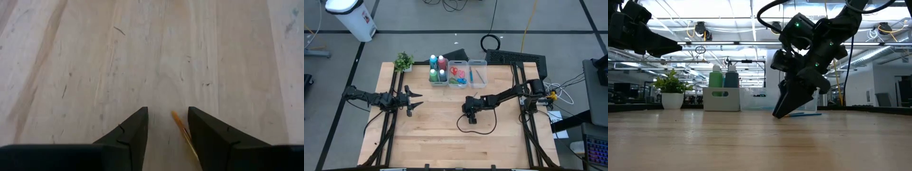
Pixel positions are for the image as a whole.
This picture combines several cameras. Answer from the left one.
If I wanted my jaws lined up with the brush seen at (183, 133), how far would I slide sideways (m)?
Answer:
0.011 m right or so.
